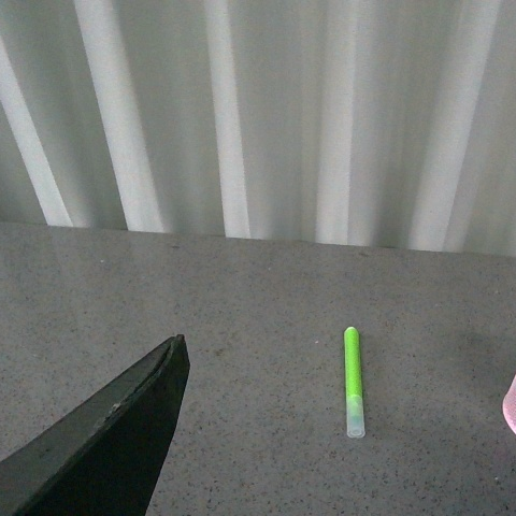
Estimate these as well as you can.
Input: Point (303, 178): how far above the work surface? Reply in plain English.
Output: It's 90 mm up.
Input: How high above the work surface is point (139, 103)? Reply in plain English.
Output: Its height is 201 mm.
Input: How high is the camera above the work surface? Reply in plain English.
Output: The camera is at 326 mm.
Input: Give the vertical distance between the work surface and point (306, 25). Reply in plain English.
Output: It's 300 mm up.
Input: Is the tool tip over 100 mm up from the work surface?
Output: Yes.
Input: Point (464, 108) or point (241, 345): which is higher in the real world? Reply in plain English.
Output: It's point (464, 108).
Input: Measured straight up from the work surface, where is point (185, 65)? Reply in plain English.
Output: Its height is 246 mm.
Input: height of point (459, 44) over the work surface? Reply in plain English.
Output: It's 288 mm up.
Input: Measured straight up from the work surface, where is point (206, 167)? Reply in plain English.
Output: Its height is 101 mm.
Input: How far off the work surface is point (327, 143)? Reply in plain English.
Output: Its height is 158 mm.
